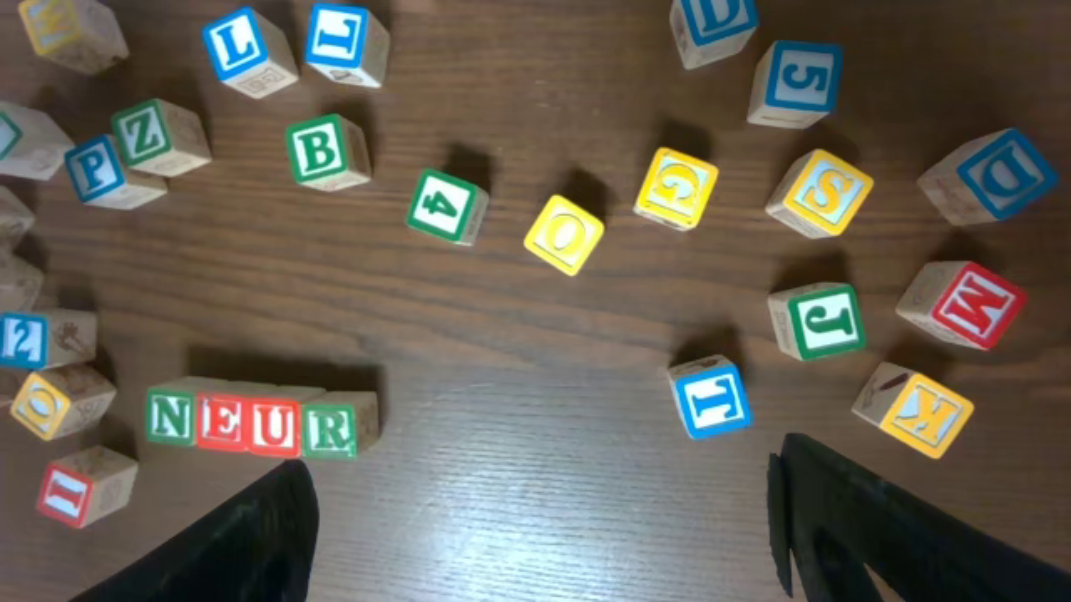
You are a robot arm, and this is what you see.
Q1. If the robot must leave behind whichever item appears nearer the bottom of the photo, which of the blue-lettered cube at pixel [797, 74] or the yellow cube at pixel [563, 236] does it take?
A1. the blue-lettered cube

Q2. To widen the gap between the yellow cube at pixel [563, 236] and the yellow block at pixel [927, 415] by nudging only the yellow block at pixel [927, 415], which side of the yellow block at pixel [927, 415] do you touch, right or left, in the camera's view?
A2. left

Q3. Would pulling the yellow cube at pixel [563, 236] toward the yellow block at pixel [927, 415] mean dragging it to the left in the image?
A3. no

Q4. Does the blue-lettered cube at pixel [797, 74] lie within pixel columns width / 2 to width?
A4. yes

Q5. If you stood in front of the camera looking at it, would the blue-lettered cube at pixel [797, 74] be on your left?
A5. yes

Q6. Taking the top-left corner as the origin, which would have the minimum y pixel coordinate, the yellow cube at pixel [563, 236] or the blue-lettered cube at pixel [797, 74]?
A6. the blue-lettered cube

